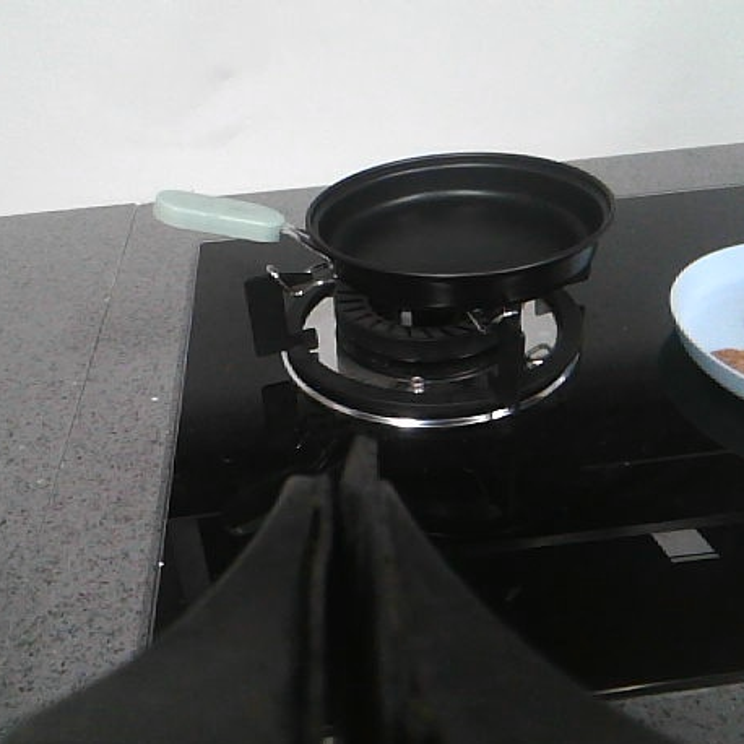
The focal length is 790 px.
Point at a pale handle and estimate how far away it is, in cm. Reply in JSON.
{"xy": [228, 218], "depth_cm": 39.1}
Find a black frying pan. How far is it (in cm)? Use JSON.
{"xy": [460, 231], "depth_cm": 47.8}
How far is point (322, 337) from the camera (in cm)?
47.2
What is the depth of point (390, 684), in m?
0.073
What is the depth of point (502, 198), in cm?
48.8
